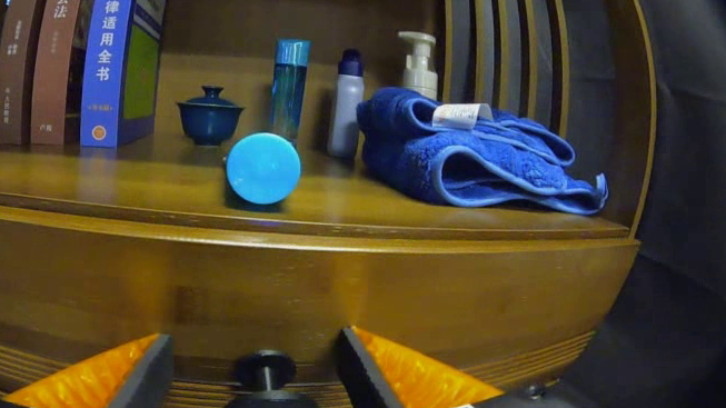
How far is the pump bottle at (418,65) from where the picture was taken? -> About 40.3 centimetres from the camera.
What's the distance from my viewpoint to the white bottle at (346,102)? -> Around 37.4 centimetres.
What is the depth value of the folded blue towel at (477,158)? -> Around 20.7 centimetres.
What is the distance between the camera and point (11,241)? -> Maybe 8.6 centimetres.
the camera and the small blue lidded cup at (209,116) less than 80 centimetres apart? -> Yes.
Would you say the blue bottle at (289,86) or point (18,211) is farther from the camera? -> That would be the blue bottle at (289,86).
